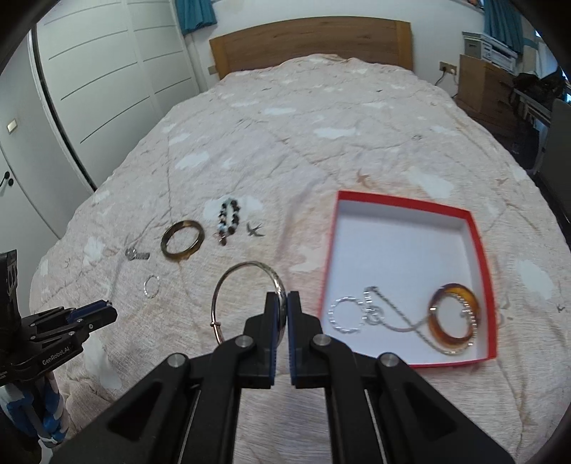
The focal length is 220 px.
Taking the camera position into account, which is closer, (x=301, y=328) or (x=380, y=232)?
(x=301, y=328)

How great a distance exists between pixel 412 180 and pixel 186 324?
1.364 feet

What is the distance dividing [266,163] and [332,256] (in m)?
0.257

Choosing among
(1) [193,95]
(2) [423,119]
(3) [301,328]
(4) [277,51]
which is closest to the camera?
(3) [301,328]

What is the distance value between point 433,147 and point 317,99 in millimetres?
495

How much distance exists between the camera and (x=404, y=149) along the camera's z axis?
0.407 m

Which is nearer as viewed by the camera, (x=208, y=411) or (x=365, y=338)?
(x=208, y=411)

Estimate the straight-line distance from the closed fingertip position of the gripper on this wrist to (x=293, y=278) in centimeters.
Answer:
12.4

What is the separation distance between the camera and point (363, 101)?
25.38 inches

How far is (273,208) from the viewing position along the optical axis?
12.91 inches

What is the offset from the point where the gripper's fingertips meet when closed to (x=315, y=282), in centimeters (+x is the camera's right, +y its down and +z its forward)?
(3.6, 1.0, 11.6)

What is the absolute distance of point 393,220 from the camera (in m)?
0.279

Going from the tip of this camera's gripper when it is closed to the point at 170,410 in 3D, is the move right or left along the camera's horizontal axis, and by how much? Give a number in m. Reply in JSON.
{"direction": "left", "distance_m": 0.033}

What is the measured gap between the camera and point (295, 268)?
261 millimetres

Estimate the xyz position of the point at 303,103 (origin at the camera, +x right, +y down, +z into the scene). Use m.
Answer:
(0.076, -0.495, 0.679)

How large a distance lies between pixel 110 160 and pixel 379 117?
1.331 meters

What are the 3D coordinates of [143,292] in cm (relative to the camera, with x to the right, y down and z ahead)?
(-21.5, 7.9, 28.5)

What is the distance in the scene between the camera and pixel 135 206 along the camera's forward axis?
414 mm

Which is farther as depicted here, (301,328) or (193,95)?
(193,95)

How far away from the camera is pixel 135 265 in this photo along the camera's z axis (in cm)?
31.7

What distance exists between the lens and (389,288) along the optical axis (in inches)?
8.88

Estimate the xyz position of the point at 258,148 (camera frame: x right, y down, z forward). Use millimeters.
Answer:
(-55, -214, 475)

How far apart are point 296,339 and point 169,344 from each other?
232 millimetres

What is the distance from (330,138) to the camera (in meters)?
0.469

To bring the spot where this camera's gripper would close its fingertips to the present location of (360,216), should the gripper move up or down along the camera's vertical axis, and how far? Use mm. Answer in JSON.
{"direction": "up", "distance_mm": 71}

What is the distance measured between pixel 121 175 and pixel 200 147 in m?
0.343

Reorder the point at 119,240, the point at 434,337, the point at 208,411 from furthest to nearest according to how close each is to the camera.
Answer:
the point at 119,240 > the point at 434,337 > the point at 208,411
